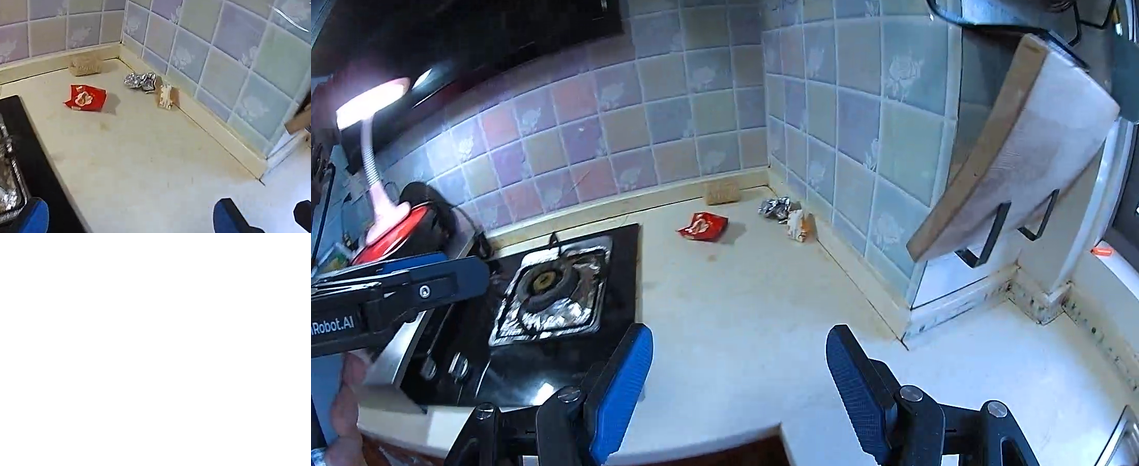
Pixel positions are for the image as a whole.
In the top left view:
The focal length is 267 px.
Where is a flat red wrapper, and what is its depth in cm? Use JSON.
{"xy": [85, 98], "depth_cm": 54.6}
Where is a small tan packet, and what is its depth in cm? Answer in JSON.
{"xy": [166, 96], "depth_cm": 57.2}
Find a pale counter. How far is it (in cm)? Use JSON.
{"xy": [139, 167], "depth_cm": 46.6}
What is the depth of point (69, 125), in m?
0.512
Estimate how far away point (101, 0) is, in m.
0.610
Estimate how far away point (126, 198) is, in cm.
41.6
